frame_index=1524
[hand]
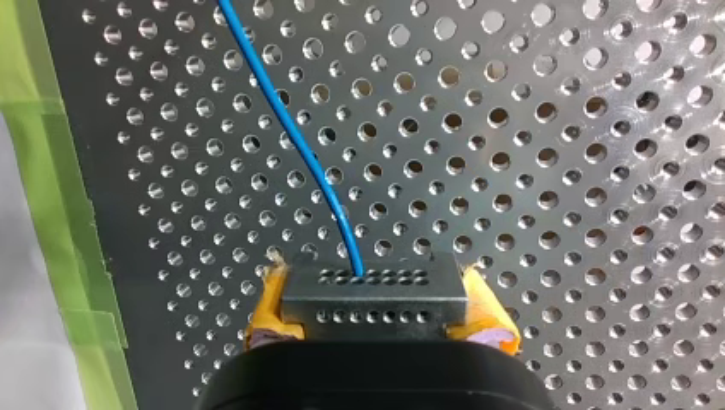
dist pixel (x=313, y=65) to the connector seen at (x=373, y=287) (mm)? 148 mm
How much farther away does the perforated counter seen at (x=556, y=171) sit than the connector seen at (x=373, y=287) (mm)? 112 mm
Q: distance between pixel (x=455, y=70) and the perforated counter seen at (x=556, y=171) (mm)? 64 mm
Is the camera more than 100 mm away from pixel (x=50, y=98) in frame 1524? Yes
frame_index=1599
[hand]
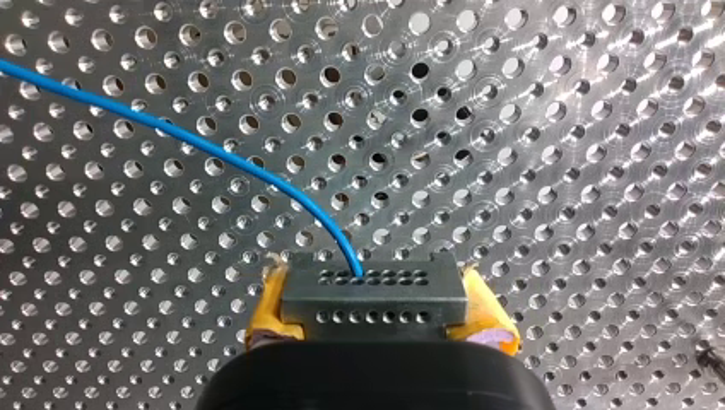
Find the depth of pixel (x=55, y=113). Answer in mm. 246 mm
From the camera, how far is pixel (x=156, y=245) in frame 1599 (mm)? 274 mm
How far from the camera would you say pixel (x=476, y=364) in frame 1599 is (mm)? 86 mm
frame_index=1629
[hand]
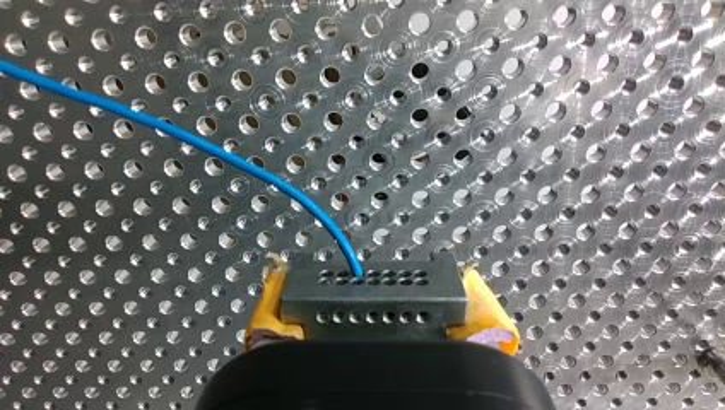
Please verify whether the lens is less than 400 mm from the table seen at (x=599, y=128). Yes
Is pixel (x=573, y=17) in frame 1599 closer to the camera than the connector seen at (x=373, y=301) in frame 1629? No
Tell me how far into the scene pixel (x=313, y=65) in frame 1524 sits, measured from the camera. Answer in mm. 238 mm
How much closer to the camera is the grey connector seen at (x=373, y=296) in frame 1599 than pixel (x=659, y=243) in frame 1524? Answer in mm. 116 mm
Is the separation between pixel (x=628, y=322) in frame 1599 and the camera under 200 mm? No
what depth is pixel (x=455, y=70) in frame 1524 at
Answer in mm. 227 mm
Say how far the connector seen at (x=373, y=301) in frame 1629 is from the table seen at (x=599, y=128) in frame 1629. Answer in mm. 168 mm
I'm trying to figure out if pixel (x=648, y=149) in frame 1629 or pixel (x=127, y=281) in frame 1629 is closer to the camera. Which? Pixel (x=648, y=149) in frame 1629
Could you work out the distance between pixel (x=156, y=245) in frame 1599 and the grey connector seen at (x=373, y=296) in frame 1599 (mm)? 190 mm
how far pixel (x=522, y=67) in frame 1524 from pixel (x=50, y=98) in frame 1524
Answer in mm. 238 mm
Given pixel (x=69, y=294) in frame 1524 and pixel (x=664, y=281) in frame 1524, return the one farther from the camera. Pixel (x=69, y=294) in frame 1524
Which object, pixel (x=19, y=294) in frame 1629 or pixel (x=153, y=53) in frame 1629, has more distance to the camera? Pixel (x=19, y=294) in frame 1629
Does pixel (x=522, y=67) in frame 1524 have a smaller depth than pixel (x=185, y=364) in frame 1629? Yes
